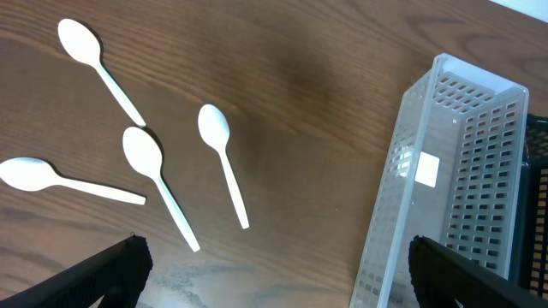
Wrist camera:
Q: Is the fingertip distance to the white spoon at (141, 150) shorter than 700 millimeters?
A: Yes.
Q: Along the line the hand is pointing, how far ahead of the fingertips does the white perforated container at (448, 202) lie?
A: 252 millimeters forward.
Q: How far apart sideways are the gripper tips and the white perforated container, and in what direction?
A: 245 millimeters right, approximately.
